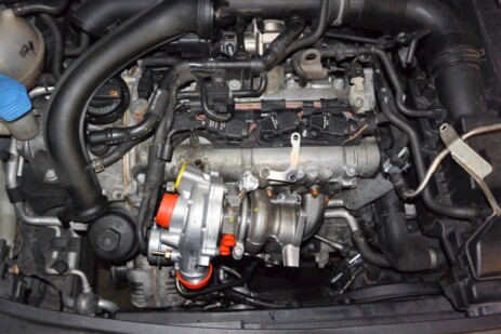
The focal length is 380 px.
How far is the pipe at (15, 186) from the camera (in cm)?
68.1
